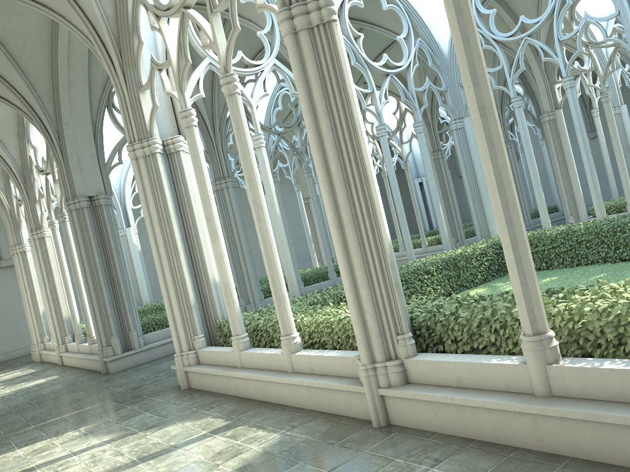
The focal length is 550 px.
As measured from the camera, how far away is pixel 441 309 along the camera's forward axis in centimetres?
550

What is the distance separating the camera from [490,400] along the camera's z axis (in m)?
4.14

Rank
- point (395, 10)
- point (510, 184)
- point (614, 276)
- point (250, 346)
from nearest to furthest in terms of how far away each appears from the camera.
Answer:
point (510, 184) → point (250, 346) → point (614, 276) → point (395, 10)

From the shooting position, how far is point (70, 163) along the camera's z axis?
12471 mm

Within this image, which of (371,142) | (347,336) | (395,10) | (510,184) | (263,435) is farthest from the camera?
(371,142)

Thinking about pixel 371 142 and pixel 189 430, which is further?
pixel 371 142

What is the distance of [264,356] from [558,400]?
404cm

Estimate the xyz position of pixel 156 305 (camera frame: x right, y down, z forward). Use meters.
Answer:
(-6.10, 2.66, 21.00)

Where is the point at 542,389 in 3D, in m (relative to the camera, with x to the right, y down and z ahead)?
(1.65, 1.12, 3.95)

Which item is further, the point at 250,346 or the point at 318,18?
the point at 250,346

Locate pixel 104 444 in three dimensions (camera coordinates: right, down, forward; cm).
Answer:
(-259, 257, 671)

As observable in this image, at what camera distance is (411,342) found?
5.07 m

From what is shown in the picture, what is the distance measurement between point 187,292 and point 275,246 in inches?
106

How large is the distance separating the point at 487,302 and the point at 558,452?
1406 millimetres

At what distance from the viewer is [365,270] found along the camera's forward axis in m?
5.15

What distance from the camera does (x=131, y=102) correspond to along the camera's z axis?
884 cm

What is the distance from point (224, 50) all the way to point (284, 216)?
31.0 ft

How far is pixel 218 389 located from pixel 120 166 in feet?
55.8

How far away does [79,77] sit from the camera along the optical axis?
12.2m

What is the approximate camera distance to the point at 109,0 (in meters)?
8.52

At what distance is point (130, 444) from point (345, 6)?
32.4ft

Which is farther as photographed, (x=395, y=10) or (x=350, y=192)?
(x=395, y=10)

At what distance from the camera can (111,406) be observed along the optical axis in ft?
28.9
